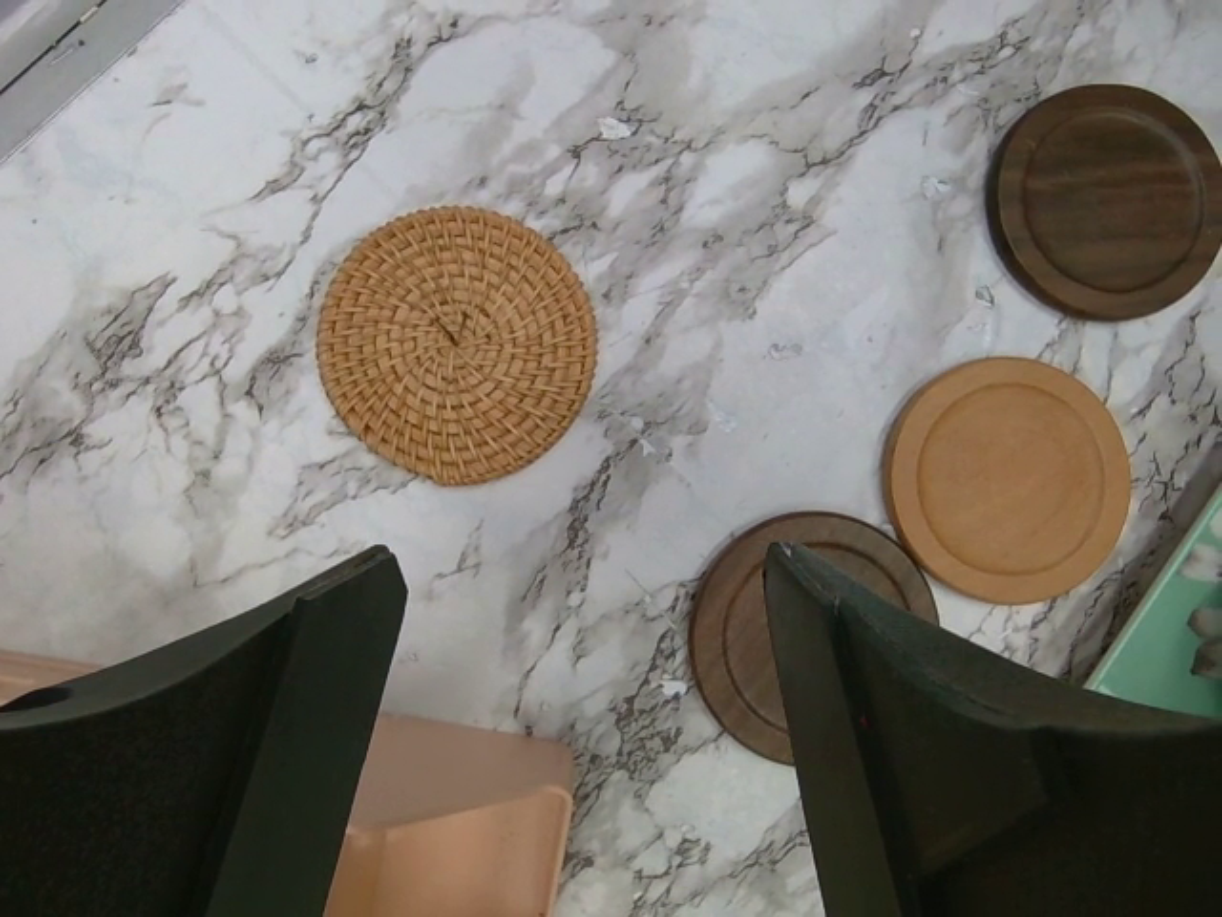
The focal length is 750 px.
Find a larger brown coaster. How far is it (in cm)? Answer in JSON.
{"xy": [1104, 182], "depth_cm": 27.7}
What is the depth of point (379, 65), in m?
0.28
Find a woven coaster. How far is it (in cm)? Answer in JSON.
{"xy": [455, 325], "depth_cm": 26.5}
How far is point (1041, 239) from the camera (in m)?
0.27
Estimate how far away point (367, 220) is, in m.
0.27
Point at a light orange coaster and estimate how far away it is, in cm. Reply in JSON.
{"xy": [1007, 459], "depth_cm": 27.1}
